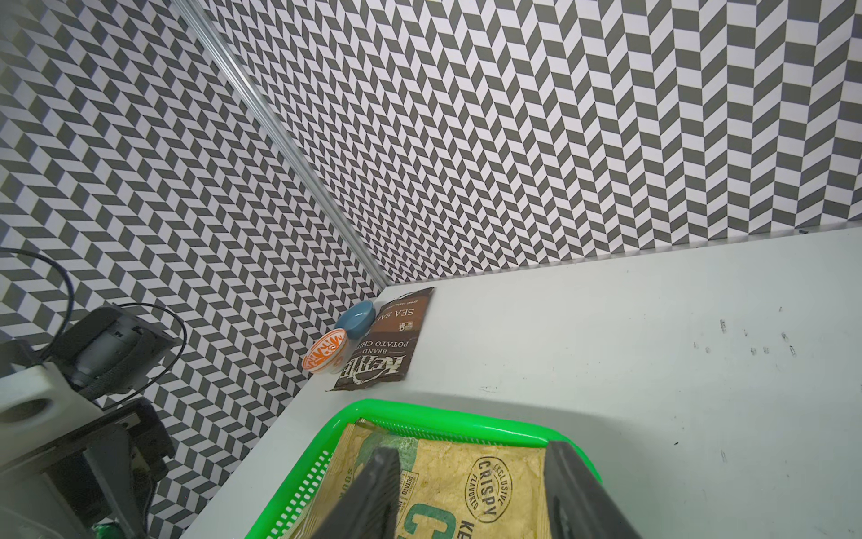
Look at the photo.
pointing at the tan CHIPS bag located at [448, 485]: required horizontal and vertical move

4 millimeters to the left; 187 millimeters down.

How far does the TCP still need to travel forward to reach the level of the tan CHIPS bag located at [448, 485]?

103 millimeters.

